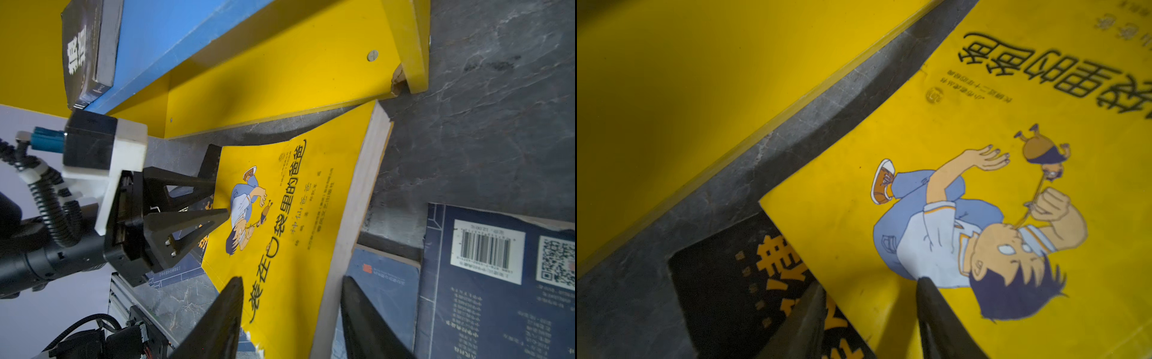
Give me the in-plane correction for aiming the gripper at the black book at (726, 280).
A) 6.3 cm right / 0.7 cm up B) 6.3 cm left / 0.7 cm up
B
how far away is the black book at (726, 280) from the camera in this shot
A) 9.2 cm B) 16.0 cm
A
